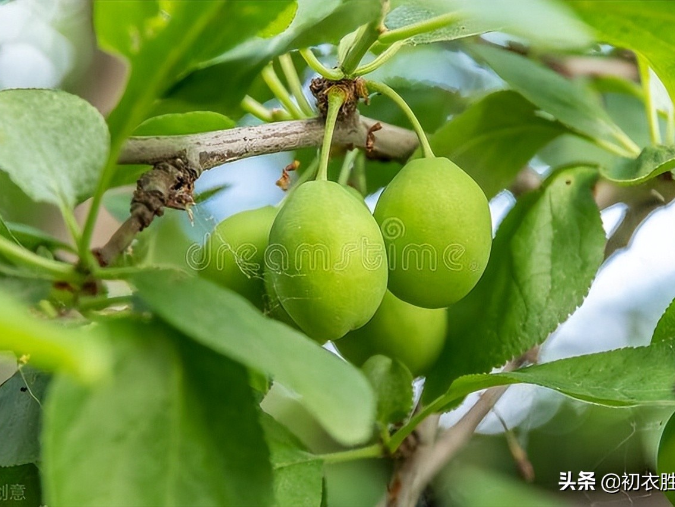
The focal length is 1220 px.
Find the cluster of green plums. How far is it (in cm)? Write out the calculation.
Location: (363, 260)
Opposite edges: (201, 272), (488, 249)
Span in the image = √((488 - 201)² + (272 - 249)²) = 288 px
True span ≈ 5.7 cm
Distance = focal length × true span / span in the image = 1220 × 5.7 / 288 = 24.1 cm
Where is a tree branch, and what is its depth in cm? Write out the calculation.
Location: (224, 150)
Opposite edges: (94, 251), (411, 130)
Span in the image = √((411 - 94)² + (251 - 130)²) = 339 px
True span ≈ 7.0 cm
Distance = focal length × true span / span in the image = 1220 × 7.0 / 339 = 25.2 cm
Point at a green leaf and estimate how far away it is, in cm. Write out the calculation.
Location: (265, 349)
Opposite edges: (144, 274), (372, 418)
Span in the image = √((372 - 144)² + (418 - 274)²) = 270 px
True span ≈ 4.1 cm
Distance = focal length × true span / span in the image = 1220 × 4.1 / 270 = 18.5 cm
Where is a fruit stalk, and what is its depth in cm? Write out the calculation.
Location: (330, 128)
Opposite edges: (320, 179), (338, 87)
Span in the image = √((338 - 320)² + (179 - 87)²) = 94 px
True span ≈ 2.0 cm
Distance = focal length × true span / span in the image = 1220 × 2.0 / 94 = 26.0 cm
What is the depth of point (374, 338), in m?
0.28
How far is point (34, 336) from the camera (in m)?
0.15
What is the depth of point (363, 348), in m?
0.28
